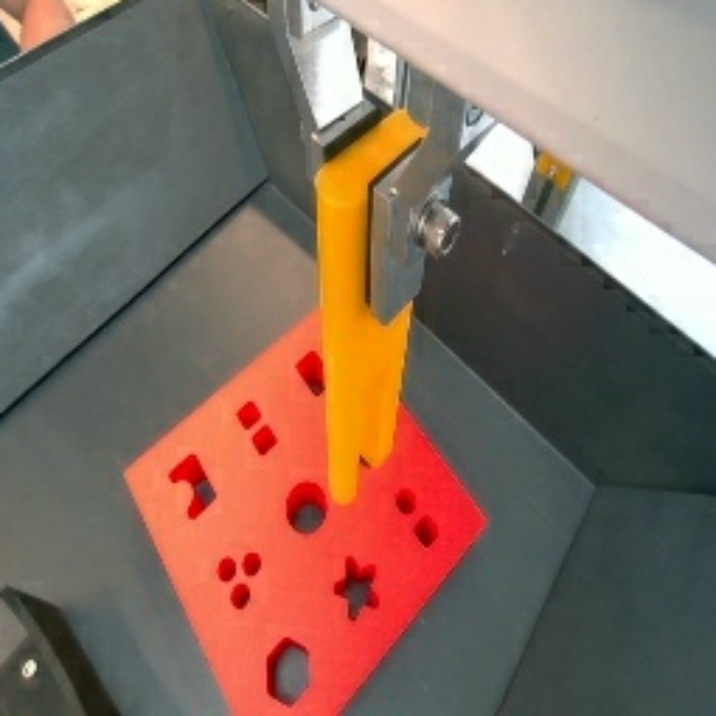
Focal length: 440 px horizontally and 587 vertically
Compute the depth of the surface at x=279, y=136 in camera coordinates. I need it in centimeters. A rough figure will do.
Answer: About 56 cm
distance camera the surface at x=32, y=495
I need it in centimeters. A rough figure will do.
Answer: About 42 cm
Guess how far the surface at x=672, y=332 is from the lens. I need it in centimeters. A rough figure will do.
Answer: About 36 cm
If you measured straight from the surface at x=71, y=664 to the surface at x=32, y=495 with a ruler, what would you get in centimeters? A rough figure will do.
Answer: About 15 cm
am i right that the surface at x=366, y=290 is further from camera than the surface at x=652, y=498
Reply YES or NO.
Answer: NO
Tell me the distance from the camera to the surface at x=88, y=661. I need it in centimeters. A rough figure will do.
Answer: About 36 cm
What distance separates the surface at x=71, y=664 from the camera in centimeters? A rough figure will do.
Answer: About 33 cm
